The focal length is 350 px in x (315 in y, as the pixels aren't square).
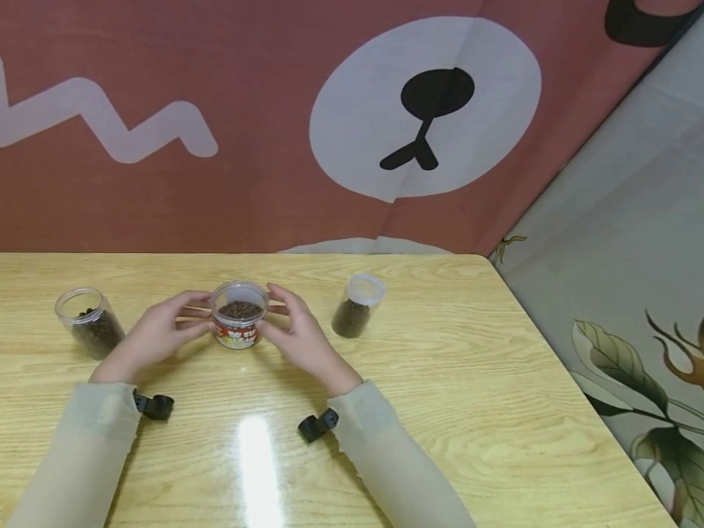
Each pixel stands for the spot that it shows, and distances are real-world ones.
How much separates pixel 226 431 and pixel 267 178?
0.393m

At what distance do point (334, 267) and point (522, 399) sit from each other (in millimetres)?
377

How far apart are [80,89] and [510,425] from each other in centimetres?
73.8

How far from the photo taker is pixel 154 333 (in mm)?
389

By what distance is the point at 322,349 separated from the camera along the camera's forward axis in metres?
0.426

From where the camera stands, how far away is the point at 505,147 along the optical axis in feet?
1.920

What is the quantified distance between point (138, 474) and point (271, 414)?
0.165 m

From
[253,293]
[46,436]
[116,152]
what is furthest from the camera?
[253,293]

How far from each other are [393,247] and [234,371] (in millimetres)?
412

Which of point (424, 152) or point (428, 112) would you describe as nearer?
point (428, 112)

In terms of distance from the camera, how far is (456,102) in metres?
0.501

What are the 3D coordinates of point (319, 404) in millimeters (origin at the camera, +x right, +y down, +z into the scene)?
(-45, 215, 475)

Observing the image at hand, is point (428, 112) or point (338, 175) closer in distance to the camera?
point (428, 112)

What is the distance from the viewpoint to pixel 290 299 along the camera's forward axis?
0.454m

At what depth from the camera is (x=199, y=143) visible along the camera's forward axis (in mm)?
442

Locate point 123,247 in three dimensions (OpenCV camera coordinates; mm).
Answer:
(-401, -32, 559)

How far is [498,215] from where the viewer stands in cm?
71.9

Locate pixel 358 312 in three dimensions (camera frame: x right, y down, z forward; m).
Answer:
(0.008, 0.085, 0.548)

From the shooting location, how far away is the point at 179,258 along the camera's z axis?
59.6 cm

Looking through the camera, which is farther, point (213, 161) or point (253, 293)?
point (253, 293)

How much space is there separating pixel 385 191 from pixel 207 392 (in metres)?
0.435

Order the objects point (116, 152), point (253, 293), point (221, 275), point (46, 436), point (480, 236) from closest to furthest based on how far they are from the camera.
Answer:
point (46, 436) < point (116, 152) < point (253, 293) < point (221, 275) < point (480, 236)

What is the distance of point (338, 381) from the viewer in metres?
0.412
